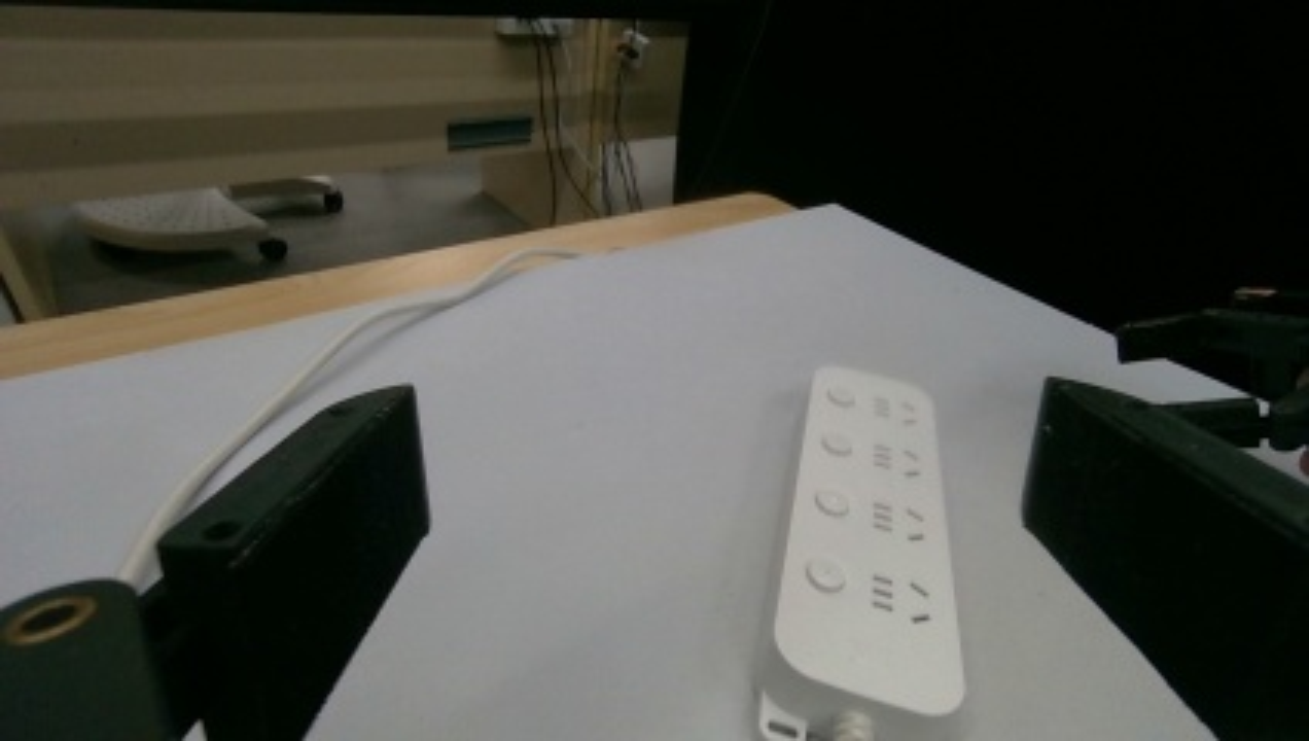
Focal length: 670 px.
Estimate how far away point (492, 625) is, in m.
0.26
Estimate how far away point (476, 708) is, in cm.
23.2
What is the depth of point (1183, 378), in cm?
47.6
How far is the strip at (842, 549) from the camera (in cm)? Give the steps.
Physical size ~ 6.6 cm
Endpoints: (786, 540), (947, 566)
Size in the image = sqrt((947 - 786)**2 + (566 - 540)**2) = 163 px
Depth = focal length * physical size / size in the image = 670 * 6.6 / 163 = 27.1 cm
